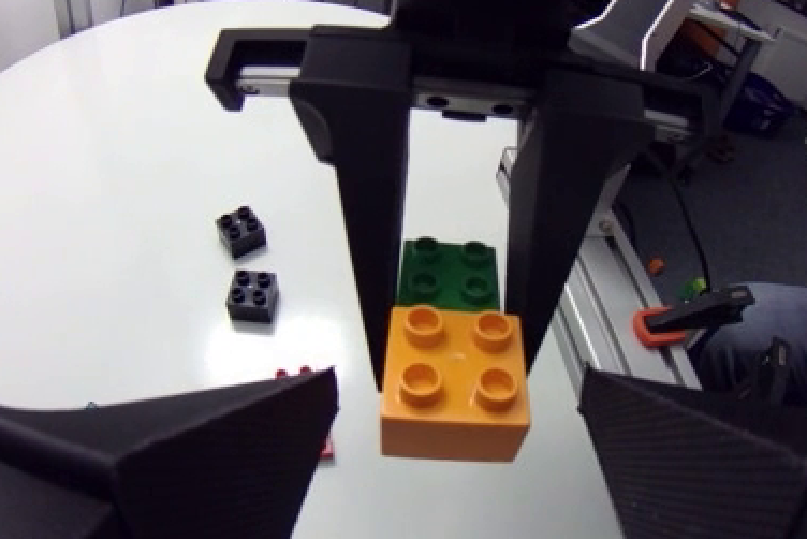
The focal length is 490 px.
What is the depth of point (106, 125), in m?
0.445
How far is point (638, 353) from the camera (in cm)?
31.3
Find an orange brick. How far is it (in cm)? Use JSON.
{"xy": [451, 381], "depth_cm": 11.1}
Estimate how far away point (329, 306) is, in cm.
34.5
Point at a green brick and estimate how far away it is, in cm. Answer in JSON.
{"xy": [445, 273], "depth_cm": 13.7}
